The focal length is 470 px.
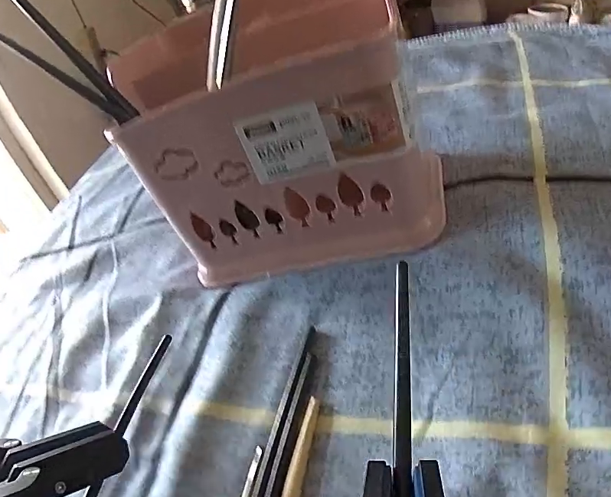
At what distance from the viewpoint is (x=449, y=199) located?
249 millimetres

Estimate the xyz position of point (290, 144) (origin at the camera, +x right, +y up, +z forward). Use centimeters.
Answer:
(-0.8, 4.7, 21.2)

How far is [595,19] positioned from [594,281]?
140.4 centimetres

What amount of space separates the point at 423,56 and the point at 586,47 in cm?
16.3

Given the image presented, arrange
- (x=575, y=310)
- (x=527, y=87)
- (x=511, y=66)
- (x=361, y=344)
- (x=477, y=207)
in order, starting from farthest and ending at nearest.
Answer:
(x=511, y=66)
(x=527, y=87)
(x=477, y=207)
(x=361, y=344)
(x=575, y=310)

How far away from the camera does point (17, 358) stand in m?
0.323

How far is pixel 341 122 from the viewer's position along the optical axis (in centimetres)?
20.1

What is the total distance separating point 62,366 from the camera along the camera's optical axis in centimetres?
28.1

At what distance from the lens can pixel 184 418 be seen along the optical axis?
0.204m

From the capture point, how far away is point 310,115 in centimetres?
20.1

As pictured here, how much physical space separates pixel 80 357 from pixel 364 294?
0.629 ft

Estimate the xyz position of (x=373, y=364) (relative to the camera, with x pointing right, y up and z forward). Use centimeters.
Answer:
(2.7, -4.7, 18.7)

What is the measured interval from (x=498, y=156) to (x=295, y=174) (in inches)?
5.06

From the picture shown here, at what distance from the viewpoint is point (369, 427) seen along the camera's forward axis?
0.165 m

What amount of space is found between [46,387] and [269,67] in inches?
9.44

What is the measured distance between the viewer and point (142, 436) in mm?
209

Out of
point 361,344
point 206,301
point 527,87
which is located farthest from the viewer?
point 527,87

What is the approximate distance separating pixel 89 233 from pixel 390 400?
357 millimetres

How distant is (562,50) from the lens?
379 millimetres

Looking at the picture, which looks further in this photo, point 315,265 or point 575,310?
point 315,265

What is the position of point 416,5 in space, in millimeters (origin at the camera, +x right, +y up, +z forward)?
(307, 799, 1351)

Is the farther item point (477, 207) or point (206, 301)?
point (206, 301)
